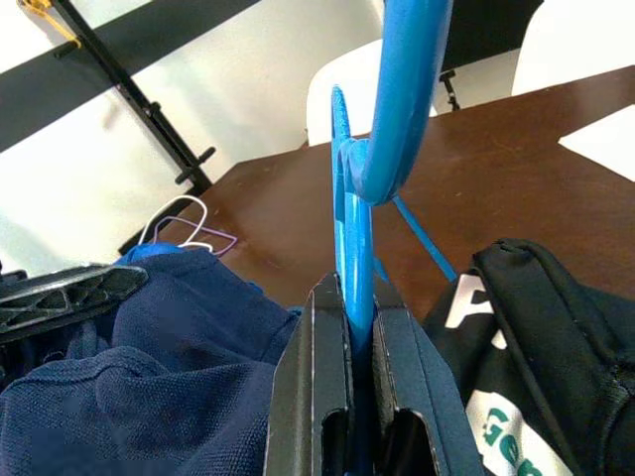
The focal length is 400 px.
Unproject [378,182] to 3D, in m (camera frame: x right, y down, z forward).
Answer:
(0.009, -0.007, 0.062)

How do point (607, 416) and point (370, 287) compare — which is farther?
point (607, 416)

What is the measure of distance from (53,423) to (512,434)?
0.611 ft

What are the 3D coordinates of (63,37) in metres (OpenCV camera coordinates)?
(-0.723, -0.545, 1.126)

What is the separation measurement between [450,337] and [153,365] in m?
0.161

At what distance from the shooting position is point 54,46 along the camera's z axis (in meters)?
1.116

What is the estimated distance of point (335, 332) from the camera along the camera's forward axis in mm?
77

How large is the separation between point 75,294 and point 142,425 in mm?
83

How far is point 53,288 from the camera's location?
176 millimetres

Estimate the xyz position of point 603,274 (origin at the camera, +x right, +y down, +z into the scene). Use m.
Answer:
(0.161, 0.025, 0.226)

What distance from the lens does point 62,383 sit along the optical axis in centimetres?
13.7

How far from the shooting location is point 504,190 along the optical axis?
349 mm

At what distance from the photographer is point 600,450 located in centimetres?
15.1

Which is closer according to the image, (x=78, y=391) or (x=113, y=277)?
(x=78, y=391)

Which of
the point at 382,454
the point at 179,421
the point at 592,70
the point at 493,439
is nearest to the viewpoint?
the point at 382,454

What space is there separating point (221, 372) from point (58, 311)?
0.094 meters

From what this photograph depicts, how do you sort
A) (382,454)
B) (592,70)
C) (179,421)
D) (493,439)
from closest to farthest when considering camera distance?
(382,454) < (179,421) < (493,439) < (592,70)

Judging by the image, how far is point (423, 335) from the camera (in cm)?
7.8

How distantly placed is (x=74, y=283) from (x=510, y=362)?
0.215 m

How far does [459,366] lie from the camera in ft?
0.698

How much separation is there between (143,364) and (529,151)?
0.374m

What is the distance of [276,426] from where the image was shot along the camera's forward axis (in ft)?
0.214

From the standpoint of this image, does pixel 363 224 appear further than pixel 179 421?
No
